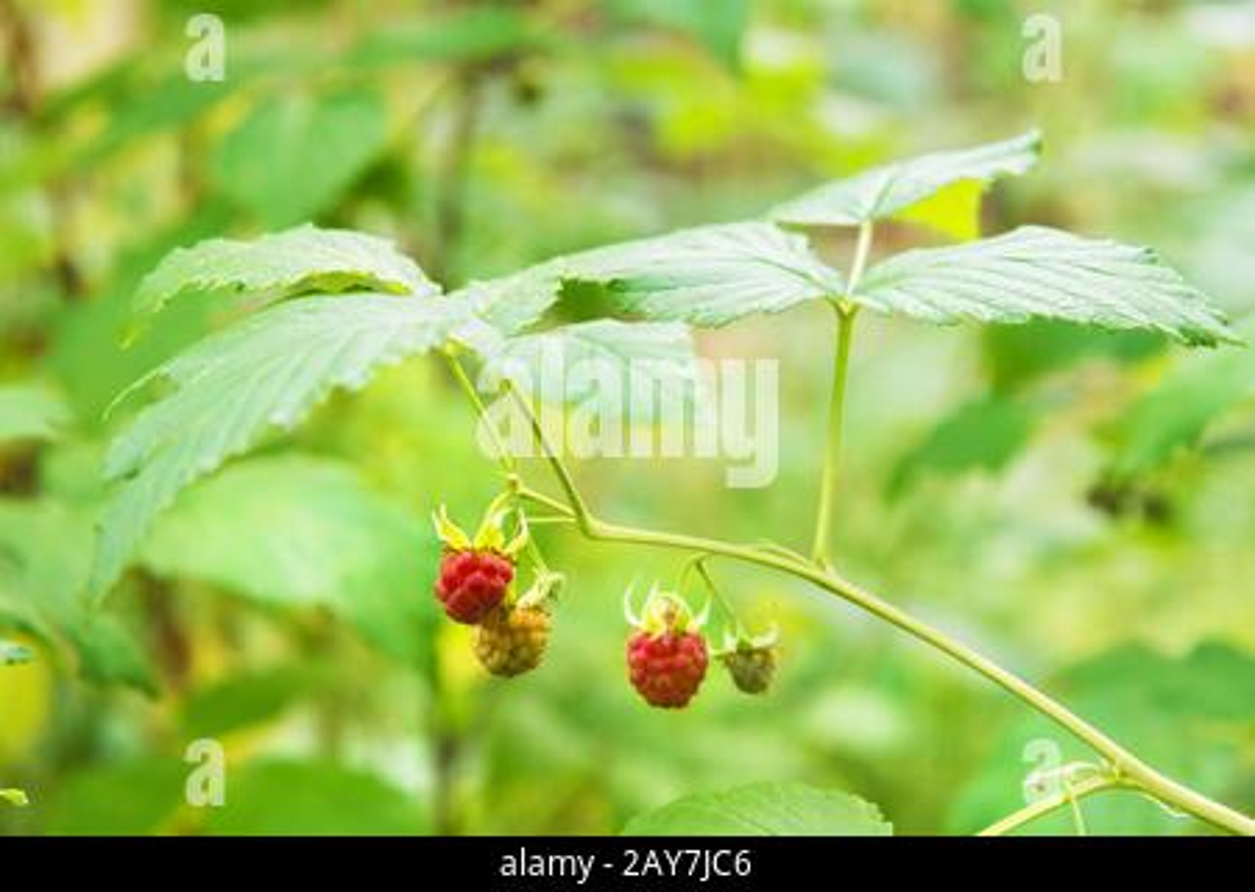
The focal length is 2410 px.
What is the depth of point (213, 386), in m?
0.415
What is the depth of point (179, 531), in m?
0.603
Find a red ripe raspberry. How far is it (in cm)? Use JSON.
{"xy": [667, 667], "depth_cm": 44.2}
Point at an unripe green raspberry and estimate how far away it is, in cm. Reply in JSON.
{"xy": [511, 639], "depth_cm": 43.6}
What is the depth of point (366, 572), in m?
0.600
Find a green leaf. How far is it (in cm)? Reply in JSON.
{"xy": [1044, 285], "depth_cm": 44.9}
